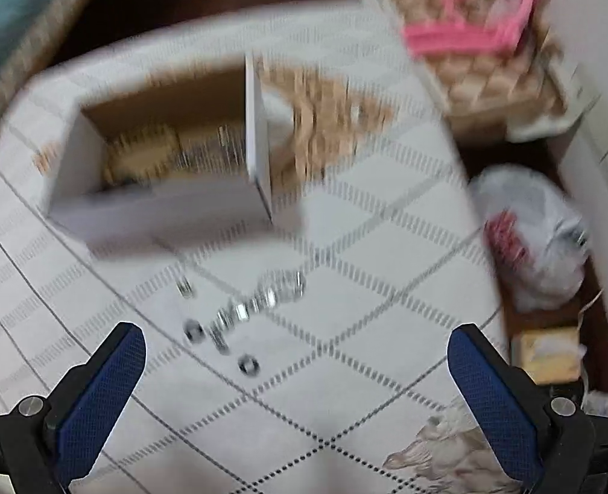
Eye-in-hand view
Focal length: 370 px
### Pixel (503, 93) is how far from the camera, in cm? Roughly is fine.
58 cm, roughly.

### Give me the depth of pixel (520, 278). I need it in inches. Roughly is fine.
Close to 23 in.

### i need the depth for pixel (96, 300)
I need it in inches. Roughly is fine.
About 11 in from the camera.

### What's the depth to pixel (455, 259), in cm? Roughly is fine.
That's 26 cm.

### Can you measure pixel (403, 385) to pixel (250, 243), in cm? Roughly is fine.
Around 15 cm, point to point.

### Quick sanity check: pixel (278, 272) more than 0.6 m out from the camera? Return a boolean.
False

